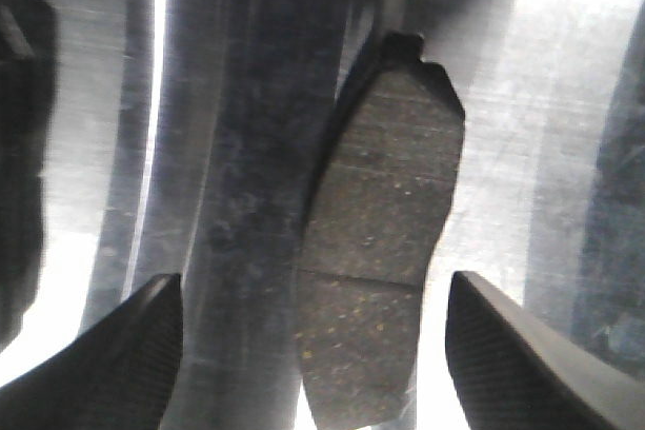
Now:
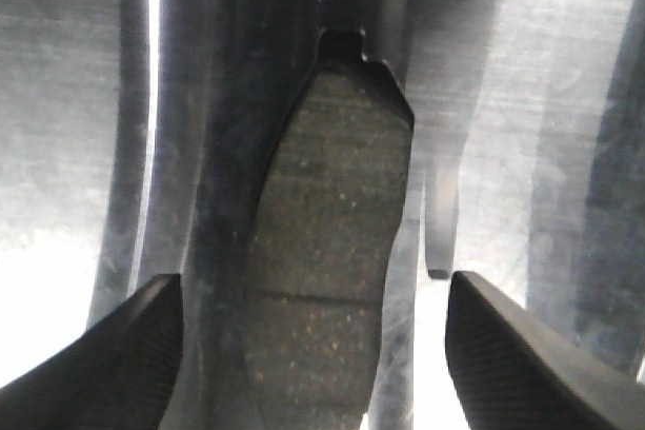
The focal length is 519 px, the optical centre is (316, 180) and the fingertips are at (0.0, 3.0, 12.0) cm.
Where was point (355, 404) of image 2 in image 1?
[395, 385]
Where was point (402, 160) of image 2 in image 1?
[456, 153]
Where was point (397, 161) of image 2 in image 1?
[451, 154]
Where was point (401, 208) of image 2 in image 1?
[452, 197]
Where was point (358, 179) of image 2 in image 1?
[413, 170]
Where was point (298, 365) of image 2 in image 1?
[344, 346]
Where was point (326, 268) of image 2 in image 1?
[377, 253]
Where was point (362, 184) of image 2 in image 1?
[417, 175]
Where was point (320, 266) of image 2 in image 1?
[372, 250]
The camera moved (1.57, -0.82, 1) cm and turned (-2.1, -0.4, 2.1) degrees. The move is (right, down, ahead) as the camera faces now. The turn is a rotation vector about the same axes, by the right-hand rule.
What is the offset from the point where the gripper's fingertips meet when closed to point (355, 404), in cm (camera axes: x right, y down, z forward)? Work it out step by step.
Match in image 1: (395, 385)
Lens distortion: small
Without the rotation = (395, 385) rotated by (2.1, 0.4, -2.1) degrees = (405, 360)
Shift in x = 405 - 355 = 50 px
Pixels from centre = 405 - 316 = 89 px
Depth = (focal length * move right - pixels from centre * move ahead) / shift = (519 * 1.57 - 89 * 1) / 50 = (814.83 - 89) / 50 = 725.83 / 50 = 14.5 cm
Right of the camera = (x - centre x) * depth / focal length = (355 - 316) * 14.5 / 519 = 1.1 cm
Down from the camera = (y - centre y) * depth / focal length = (404 - 180) * 14.5 / 519 = 6.3 cm
From the fingertips = (right, down, depth) - fingertips = (1.1, 6.3, 14.5) - (0.0, 3.0, 12.0) = (1.1, 3.3, 2.5) cm
Is that point where the fingertips would close? no
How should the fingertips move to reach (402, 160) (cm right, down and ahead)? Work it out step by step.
Match in image 1: (456, 153)
Lens distortion: small
Without the rotation = (456, 153) rotated by (2.1, 0.4, -2.1) degrees = (459, 129)
Shift in x = 459 - 402 = 57 px
Pixels from centre = 459 - 316 = 143 px
Depth = (focal length * move right - pixels from centre * move ahead) / shift = (519 * 1.57 - 143 * 1) / 57 = (814.83 - 143) / 57 = 671.83 / 57 = 11.8 cm
Right of the camera = (x - centre x) * depth / focal length = (402 - 316) * 11.8 / 519 = 2.0 cm
Down from the camera = (y - centre y) * depth / focal length = (160 - 180) * 11.8 / 519 = -0.5 cm
From the fingertips = (right, down, depth) - fingertips = (2.0, -0.5, 11.8) - (0.0, 3.0, 12.0) = (2.0, -3.5, -0.2) cm
Is that point where the fingertips would close? no
